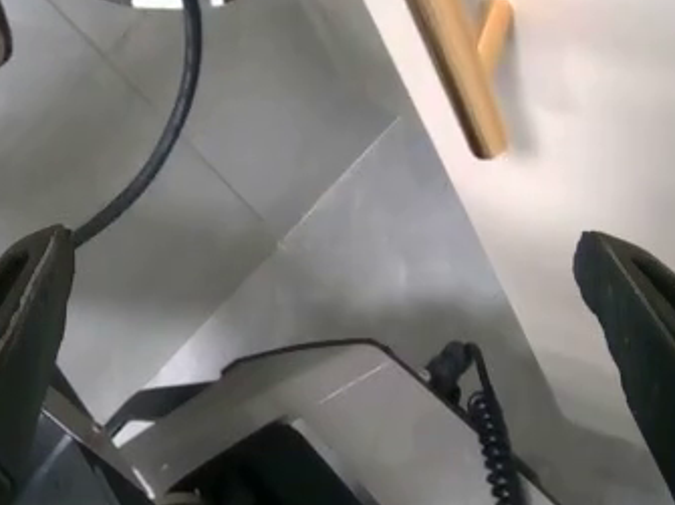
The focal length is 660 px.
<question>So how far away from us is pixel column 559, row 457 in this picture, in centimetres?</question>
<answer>70.6 cm</answer>
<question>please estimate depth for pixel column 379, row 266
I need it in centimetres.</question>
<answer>90.8 cm</answer>
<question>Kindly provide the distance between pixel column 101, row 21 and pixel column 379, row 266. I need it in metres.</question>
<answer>0.465 m</answer>
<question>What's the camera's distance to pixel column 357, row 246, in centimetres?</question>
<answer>93.7 cm</answer>
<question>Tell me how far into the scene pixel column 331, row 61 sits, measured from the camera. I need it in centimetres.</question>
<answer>86.7 cm</answer>
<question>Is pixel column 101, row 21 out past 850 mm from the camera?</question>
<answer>no</answer>
